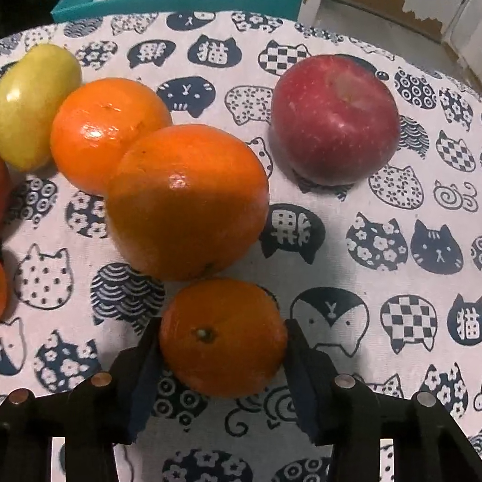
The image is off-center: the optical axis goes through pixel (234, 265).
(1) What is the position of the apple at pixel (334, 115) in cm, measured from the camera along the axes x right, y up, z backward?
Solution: (4.8, 5.9, -10.6)
